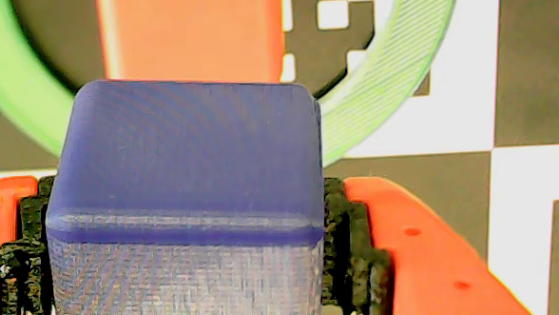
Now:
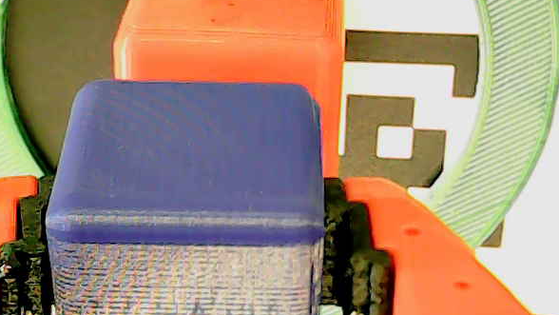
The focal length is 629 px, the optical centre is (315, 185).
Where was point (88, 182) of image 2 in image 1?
moved
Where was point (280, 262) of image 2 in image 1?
moved
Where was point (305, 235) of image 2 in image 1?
moved
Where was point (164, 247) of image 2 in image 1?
moved
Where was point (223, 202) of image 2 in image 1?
moved
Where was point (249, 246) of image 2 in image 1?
moved
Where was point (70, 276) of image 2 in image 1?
moved
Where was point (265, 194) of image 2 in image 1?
moved
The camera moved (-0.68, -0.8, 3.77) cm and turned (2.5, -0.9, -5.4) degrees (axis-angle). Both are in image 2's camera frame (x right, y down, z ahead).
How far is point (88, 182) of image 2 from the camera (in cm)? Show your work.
Same point in image 1: it moved, so can't triangulate
Estimated depth ≈ 10.1 cm
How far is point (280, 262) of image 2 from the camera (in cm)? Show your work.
Same point in image 1: it moved, so can't triangulate
Estimated depth ≈ 10.2 cm
